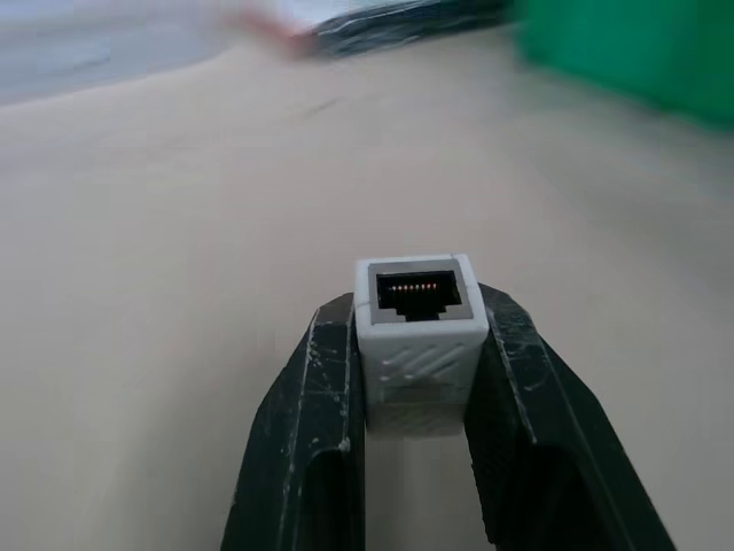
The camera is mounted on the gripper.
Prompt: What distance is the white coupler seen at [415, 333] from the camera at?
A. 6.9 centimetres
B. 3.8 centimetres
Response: A

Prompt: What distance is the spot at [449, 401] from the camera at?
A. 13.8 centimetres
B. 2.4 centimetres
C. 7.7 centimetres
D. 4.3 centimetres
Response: C

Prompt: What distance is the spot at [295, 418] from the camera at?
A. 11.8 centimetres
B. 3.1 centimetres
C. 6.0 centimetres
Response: C

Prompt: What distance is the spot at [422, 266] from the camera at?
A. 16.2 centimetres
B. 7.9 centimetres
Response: B

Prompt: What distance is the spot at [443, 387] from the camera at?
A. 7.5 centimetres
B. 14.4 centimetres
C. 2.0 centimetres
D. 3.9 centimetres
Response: A

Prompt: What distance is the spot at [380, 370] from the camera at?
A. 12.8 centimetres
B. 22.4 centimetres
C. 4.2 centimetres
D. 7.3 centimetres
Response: D

